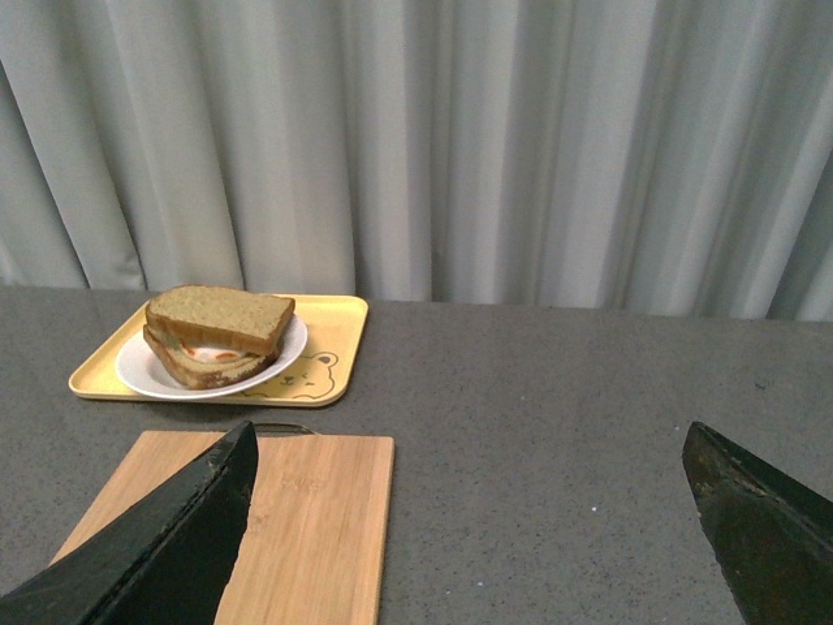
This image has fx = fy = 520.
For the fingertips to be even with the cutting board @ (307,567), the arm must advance 15.0 cm.
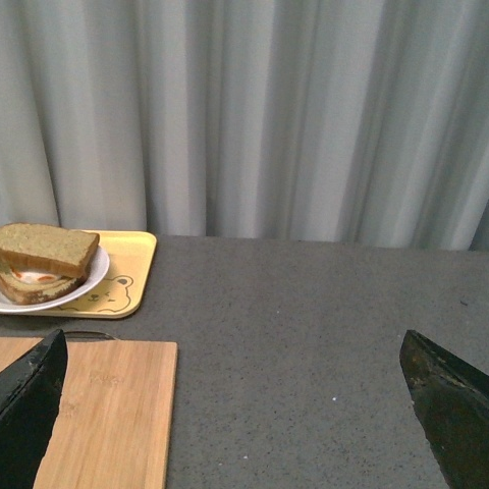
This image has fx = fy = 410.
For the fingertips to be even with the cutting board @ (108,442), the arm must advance 15.1 cm.
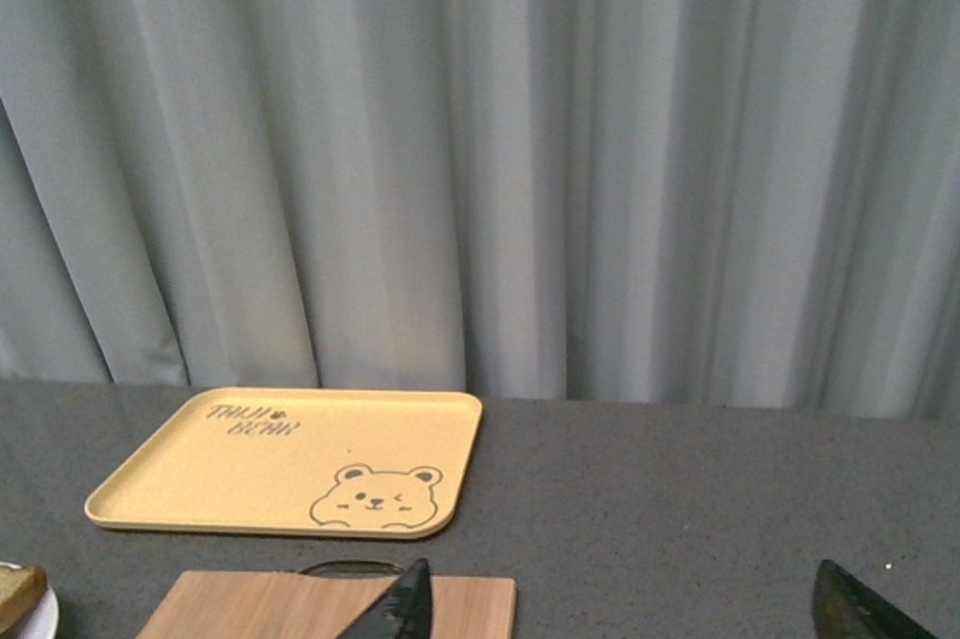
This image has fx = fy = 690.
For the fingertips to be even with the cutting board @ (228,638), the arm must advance 22.7 cm.
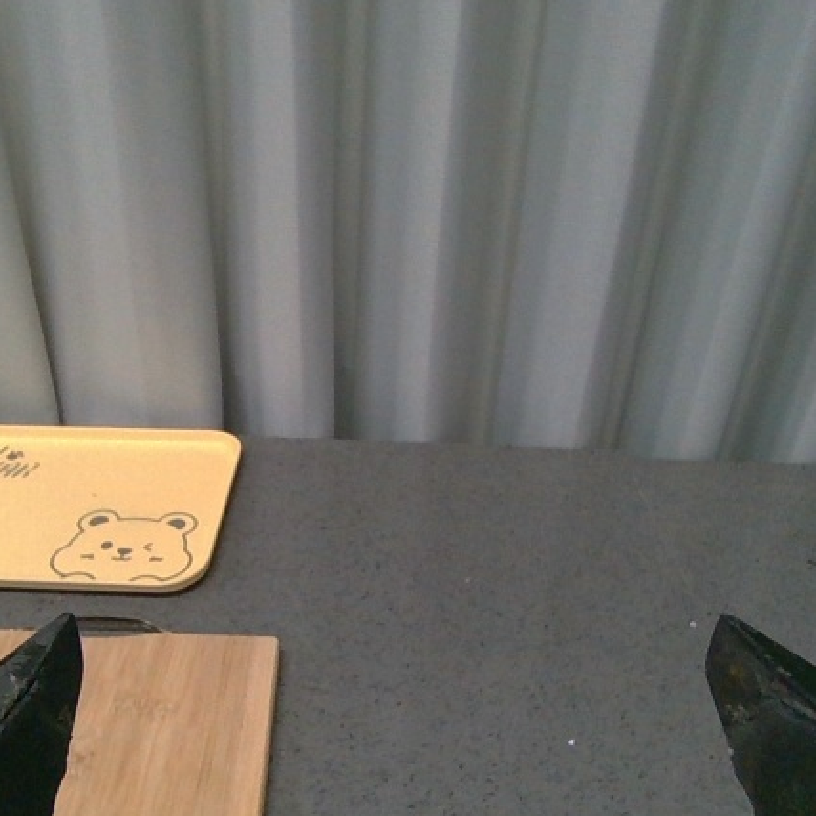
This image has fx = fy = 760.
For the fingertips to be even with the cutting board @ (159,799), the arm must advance 16.6 cm.
